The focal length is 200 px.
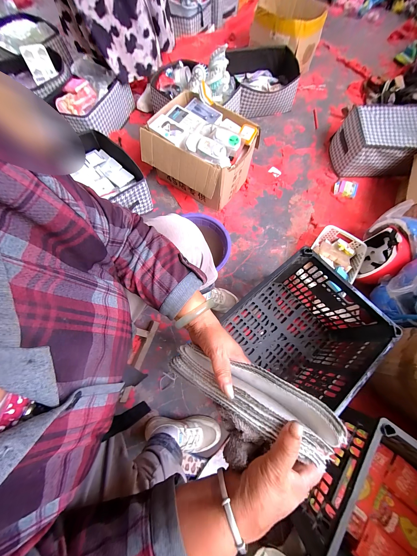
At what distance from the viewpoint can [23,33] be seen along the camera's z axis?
1.367 metres

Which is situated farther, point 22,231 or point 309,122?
point 309,122

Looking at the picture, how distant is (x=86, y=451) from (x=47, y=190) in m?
0.278

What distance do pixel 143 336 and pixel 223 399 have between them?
54.6 centimetres

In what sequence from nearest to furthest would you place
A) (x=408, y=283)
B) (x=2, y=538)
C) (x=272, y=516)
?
(x=2, y=538), (x=272, y=516), (x=408, y=283)

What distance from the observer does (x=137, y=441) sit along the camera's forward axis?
0.669m

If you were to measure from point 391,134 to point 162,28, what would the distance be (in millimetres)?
1464

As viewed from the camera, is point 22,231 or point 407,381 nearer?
point 22,231

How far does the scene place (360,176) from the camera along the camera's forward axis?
106.5cm

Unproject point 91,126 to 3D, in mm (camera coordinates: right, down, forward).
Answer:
(-614, -796, 1039)

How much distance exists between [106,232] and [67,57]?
1.966m

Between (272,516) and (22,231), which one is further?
(272,516)

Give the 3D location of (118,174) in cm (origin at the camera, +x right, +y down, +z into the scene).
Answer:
(-43.6, -50.4, 96.2)

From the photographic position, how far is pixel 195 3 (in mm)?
1279

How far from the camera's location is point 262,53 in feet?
3.823

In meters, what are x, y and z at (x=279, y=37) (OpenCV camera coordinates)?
(0.406, -1.382, 1.135)

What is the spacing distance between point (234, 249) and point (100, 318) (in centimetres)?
74.7

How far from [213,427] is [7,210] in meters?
0.755

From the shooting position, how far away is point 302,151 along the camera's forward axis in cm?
114.6

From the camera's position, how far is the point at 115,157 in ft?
3.155

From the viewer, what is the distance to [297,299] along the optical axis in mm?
822

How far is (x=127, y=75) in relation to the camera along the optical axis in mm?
1113

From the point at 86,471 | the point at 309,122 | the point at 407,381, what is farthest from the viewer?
the point at 309,122
